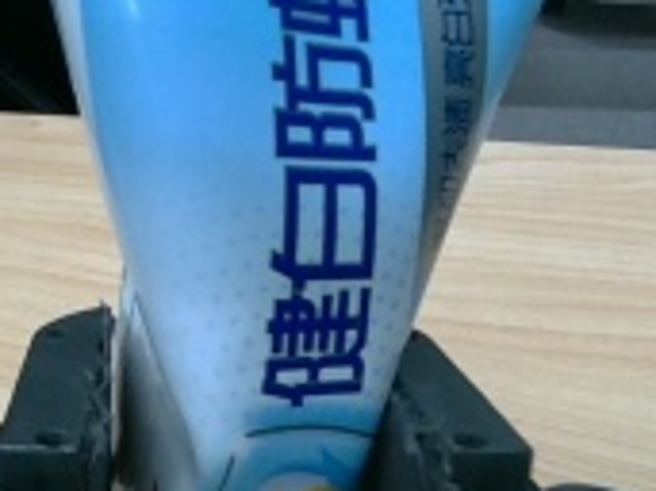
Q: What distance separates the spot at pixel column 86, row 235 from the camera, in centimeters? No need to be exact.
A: About 37cm.
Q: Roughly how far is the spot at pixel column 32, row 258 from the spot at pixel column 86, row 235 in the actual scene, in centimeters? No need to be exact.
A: About 3cm.
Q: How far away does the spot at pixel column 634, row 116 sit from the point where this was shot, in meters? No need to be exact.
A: About 1.52m.
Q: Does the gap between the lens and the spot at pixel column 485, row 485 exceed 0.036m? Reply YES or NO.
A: YES.
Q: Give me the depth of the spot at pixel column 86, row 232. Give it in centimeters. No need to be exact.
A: About 37cm.
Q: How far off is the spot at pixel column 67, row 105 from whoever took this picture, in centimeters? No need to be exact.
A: About 151cm.
